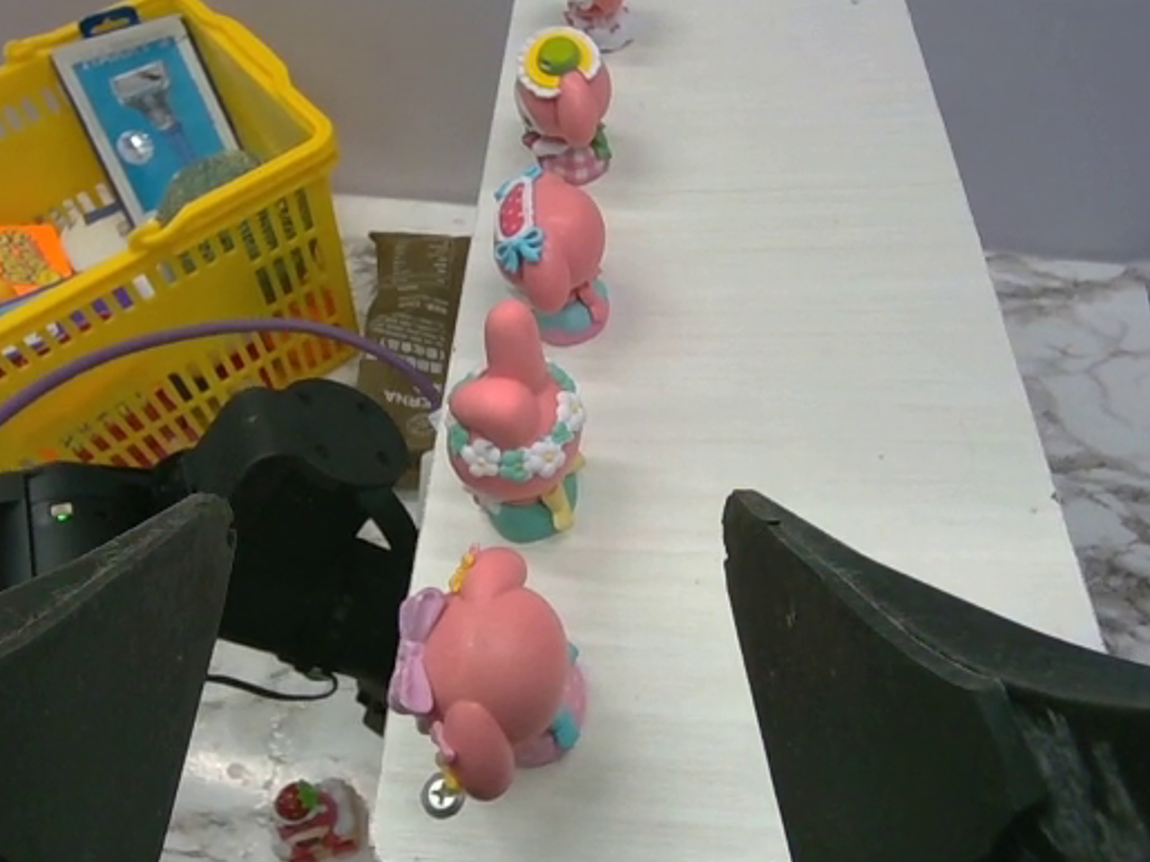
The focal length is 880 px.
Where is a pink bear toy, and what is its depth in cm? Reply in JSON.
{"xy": [490, 684], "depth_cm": 20.1}
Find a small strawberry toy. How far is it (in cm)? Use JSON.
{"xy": [315, 818], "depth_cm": 52.1}
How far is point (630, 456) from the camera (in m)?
0.295
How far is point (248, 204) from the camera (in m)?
0.596
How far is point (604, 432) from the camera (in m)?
0.302
